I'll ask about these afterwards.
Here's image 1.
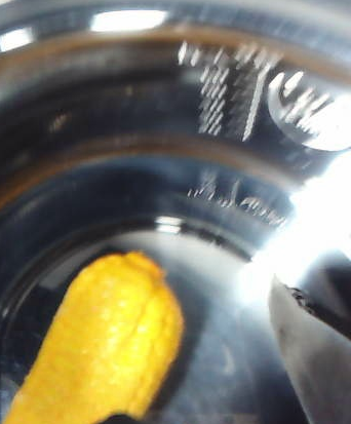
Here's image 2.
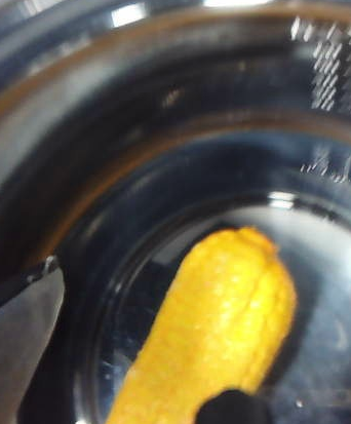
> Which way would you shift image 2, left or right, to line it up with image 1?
left
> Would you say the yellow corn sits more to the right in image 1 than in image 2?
no
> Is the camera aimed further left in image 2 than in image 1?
yes
